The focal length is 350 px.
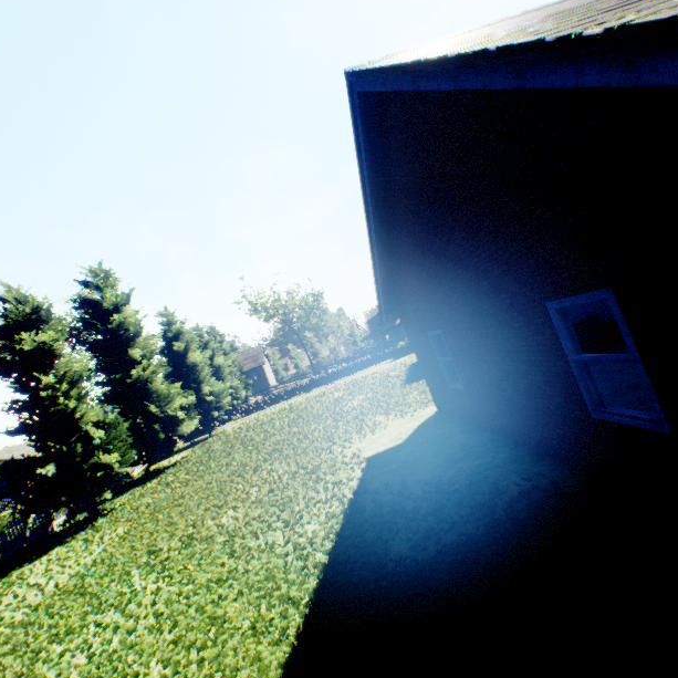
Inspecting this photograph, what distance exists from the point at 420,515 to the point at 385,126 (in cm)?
740

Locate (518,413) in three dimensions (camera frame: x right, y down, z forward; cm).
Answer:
(327, 135, 644)

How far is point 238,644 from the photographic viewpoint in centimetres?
423

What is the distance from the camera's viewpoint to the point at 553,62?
2.75 meters

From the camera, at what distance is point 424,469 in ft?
23.6

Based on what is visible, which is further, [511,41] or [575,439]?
[575,439]

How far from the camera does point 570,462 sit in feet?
17.9

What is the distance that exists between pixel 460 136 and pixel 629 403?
19.4 feet

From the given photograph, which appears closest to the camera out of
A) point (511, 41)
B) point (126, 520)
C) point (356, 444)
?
point (511, 41)

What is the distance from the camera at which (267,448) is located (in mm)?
15419

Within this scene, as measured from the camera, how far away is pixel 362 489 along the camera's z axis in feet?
24.3

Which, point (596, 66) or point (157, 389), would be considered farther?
point (157, 389)

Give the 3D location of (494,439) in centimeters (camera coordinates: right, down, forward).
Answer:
(335, 215, 756)

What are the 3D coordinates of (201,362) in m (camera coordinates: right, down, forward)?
(-13.15, 2.20, 34.07)

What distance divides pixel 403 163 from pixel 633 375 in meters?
7.03

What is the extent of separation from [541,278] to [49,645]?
31.5 ft

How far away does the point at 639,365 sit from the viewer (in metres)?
3.61

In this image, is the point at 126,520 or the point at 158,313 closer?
the point at 126,520

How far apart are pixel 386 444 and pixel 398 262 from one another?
502 cm

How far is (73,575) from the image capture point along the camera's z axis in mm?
8889

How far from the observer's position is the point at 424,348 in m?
10.4

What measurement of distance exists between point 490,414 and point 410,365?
17.9 m

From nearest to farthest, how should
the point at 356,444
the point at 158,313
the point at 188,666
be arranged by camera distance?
the point at 188,666 → the point at 356,444 → the point at 158,313
